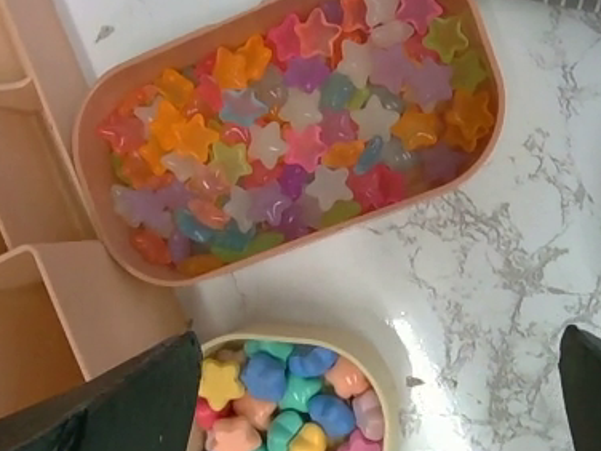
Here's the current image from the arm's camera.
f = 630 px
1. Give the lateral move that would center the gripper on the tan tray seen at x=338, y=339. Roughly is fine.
Left 2 centimetres
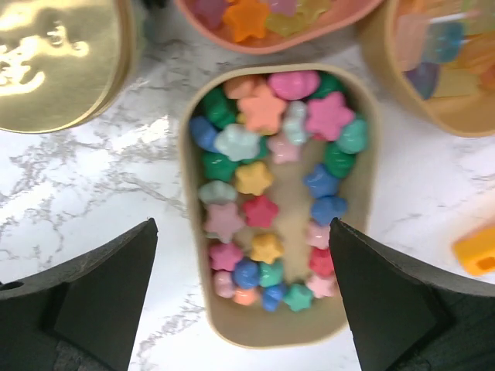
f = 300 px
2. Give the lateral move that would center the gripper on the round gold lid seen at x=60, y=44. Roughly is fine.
Left 6 centimetres
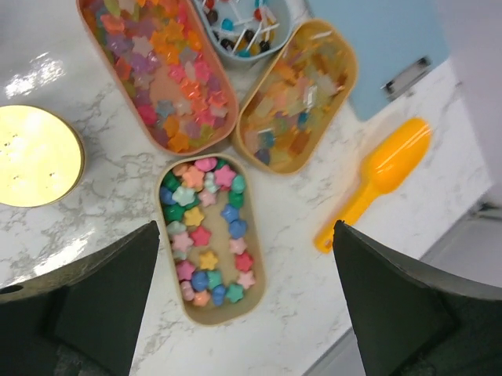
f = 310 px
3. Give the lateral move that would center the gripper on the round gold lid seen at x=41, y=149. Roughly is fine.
Left 17 centimetres
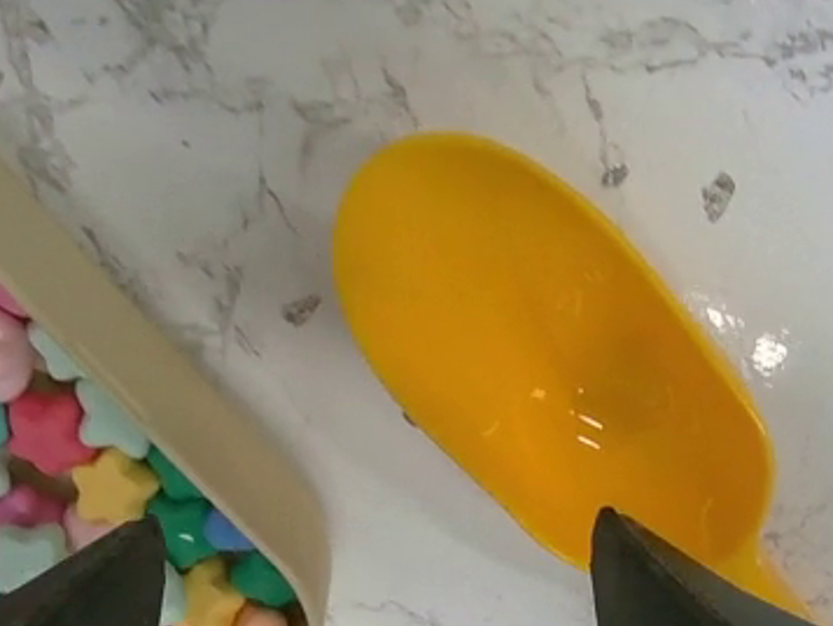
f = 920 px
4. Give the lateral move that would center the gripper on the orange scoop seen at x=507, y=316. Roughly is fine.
Right 3 centimetres
